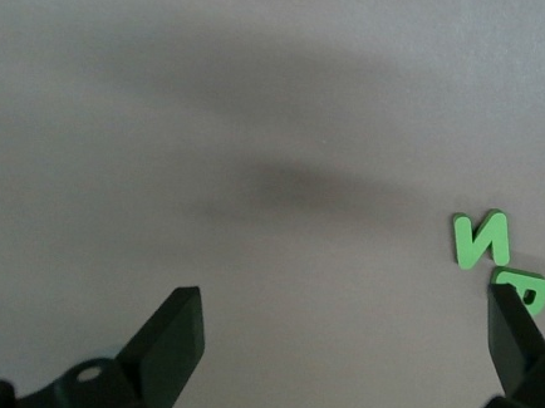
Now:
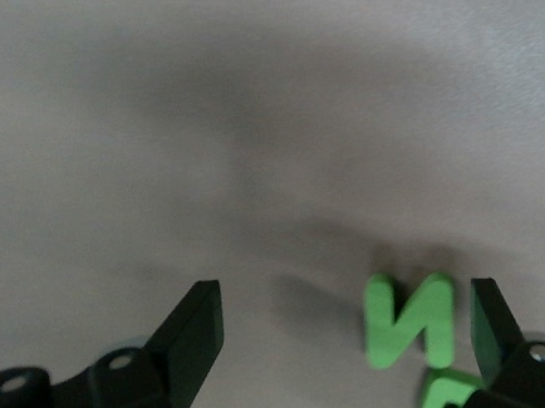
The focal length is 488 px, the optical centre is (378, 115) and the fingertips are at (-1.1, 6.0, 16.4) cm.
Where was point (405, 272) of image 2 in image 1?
[475, 210]
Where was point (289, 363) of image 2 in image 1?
[408, 271]
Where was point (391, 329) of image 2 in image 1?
[471, 245]
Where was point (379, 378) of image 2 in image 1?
[465, 274]
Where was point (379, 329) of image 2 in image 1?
[464, 245]
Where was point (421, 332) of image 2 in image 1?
[489, 245]
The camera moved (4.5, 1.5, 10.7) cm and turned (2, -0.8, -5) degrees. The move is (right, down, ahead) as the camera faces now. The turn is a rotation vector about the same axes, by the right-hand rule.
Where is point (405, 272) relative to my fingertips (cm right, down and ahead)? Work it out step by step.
Same point in image 1: (475, 210)
Lens distortion: small
Corrected for the turn = (475, 210) rotated by (-2, 0.8, 5) degrees = (473, 237)
Shift in x = 473 - 405 = 68 px
Pixels from centre = 473 - 378 = 95 px
Depth = (focal length * move right - pixels from centre * move ahead) / shift = (488 * 4.5 - 95 * 10.7) / 68 = (2196 - 1016.5) / 68 = 1179.5 / 68 = 17.3 cm
Right of the camera = (x - centre x) * depth / focal length = (405 - 378) * 17.3 / 488 = 1.0 cm
Down from the camera = (y - centre y) * depth / focal length = (272 - 115) * 17.3 / 488 = 5.6 cm
From the fingertips = (right, down, depth) - fingertips = (1.0, 5.6, 17.3) - (-1.1, 6.0, 16.4) = (2.1, -0.4, 0.9) cm
Between the fingers? maybe
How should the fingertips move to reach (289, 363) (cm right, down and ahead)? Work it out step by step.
Same point in image 1: (408, 271)
Lens distortion: small
Corrected for the turn = (408, 271) rotated by (-2, 0.8, 5) degrees = (401, 292)
Shift in x = 401 - 289 = 112 px
Pixels from centre = 401 - 378 = 23 px
Depth = (focal length * move right - pixels from centre * move ahead) / shift = (488 * 4.5 - 23 * 10.7) / 112 = (2196 - 246.1) / 112 = 1949.9 / 112 = 17.4 cm
Right of the camera: about -3.2 cm
Down from the camera: about 9.0 cm
From the fingertips = (right, down, depth) - fingertips = (-3.2, 9.0, 17.4) - (-1.1, 6.0, 16.4) = (-2.1, 3.0, 1.0) cm
Between the fingers? no
